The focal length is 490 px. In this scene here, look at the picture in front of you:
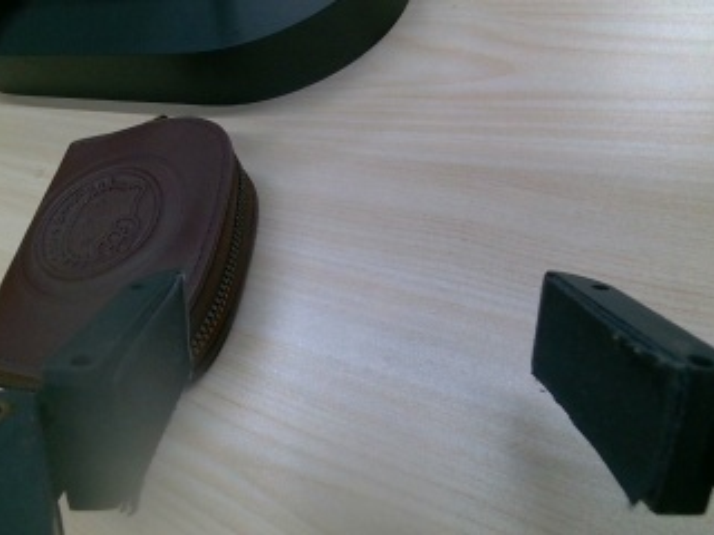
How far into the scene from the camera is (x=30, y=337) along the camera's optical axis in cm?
14.2

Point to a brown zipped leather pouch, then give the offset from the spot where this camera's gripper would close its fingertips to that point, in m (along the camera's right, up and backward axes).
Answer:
(114, 239), offset (-0.080, 0.016, -0.043)

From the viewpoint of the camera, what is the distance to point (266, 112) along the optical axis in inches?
8.39

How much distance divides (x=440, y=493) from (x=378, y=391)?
0.031 m

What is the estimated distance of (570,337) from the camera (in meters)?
0.090

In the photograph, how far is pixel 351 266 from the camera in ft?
0.542

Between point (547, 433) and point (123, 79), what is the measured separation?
0.754ft

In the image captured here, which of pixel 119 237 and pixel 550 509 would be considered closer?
pixel 550 509

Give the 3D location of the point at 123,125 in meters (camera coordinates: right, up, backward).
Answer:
(-0.115, 0.070, -0.230)

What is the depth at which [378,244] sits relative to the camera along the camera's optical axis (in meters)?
0.167

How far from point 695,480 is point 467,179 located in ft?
0.392

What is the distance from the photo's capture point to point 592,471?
0.123 m

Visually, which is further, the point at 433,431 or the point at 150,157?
the point at 150,157

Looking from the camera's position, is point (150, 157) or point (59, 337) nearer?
point (59, 337)

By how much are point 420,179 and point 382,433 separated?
0.294 feet

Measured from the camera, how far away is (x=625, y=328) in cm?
7.7

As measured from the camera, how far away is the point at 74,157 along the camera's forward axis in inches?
7.35

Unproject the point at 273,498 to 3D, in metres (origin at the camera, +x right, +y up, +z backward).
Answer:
(-0.023, -0.064, -0.133)
